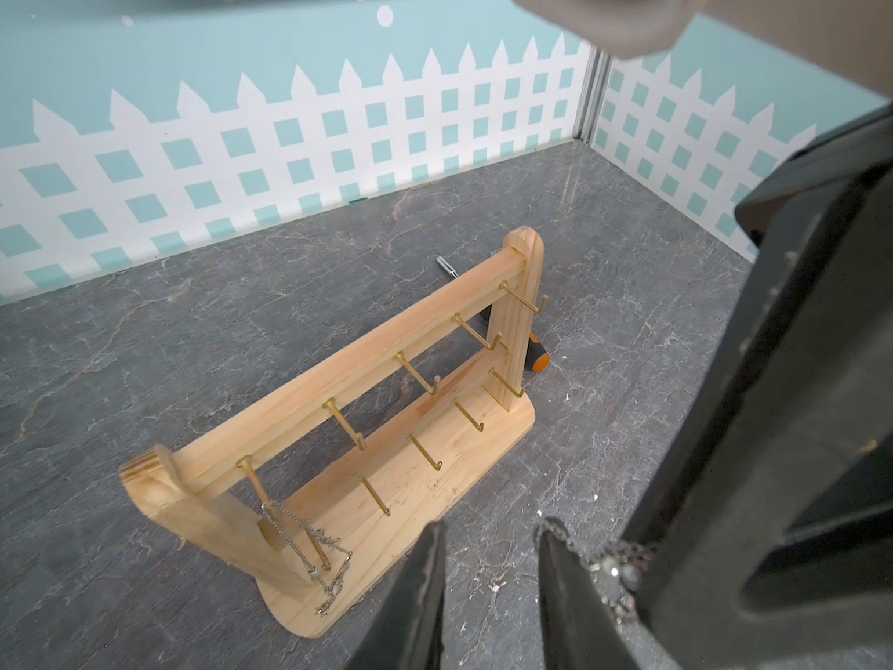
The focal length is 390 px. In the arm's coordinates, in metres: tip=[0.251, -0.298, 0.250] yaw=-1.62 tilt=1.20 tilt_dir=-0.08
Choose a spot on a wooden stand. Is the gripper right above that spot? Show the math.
Wooden stand: at (407, 471)
Where the gripper would land: (470, 649)
Error right in the image ≈ -0.057 m
Error up in the image ≈ 0.110 m
Image right, in the arm's axes = (cos(yaw), sin(yaw)) = (cos(-1.62), sin(-1.62)) = (-0.049, -0.999)
Image up, in the arm's axes = (-sin(yaw), cos(yaw)) = (0.999, -0.049)
Move = error right × image right + error up × image up = -0.057 × (-0.049, -0.999) + 0.110 × (0.999, -0.049) = (0.113, 0.052) m
Goal = tip + move = (0.251, -0.298) + (0.113, 0.052) = (0.364, -0.246) m
Distance to move = √(0.113² + 0.052²) = 0.124 m
Lined up (within 0.02 m)? 0.124 ≥ 0.02, so no
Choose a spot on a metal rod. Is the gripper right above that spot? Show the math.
Metal rod: at (330, 403)
Where the gripper would land: (470, 649)
Error right in the image ≈ -0.074 m
Error up in the image ≈ 0.073 m
Image right, in the arm's axes = (cos(yaw), sin(yaw)) = (cos(-1.62), sin(-1.62)) = (-0.049, -0.999)
Image up, in the arm's axes = (-sin(yaw), cos(yaw)) = (0.999, -0.049)
Move = error right × image right + error up × image up = -0.074 × (-0.049, -0.999) + 0.073 × (0.999, -0.049) = (0.077, 0.070) m
Goal = tip + move = (0.251, -0.298) + (0.077, 0.070) = (0.328, -0.228) m
Distance to move = √(0.077² + 0.070²) = 0.104 m
Lined up (within 0.02 m)? 0.104 ≥ 0.02, so no
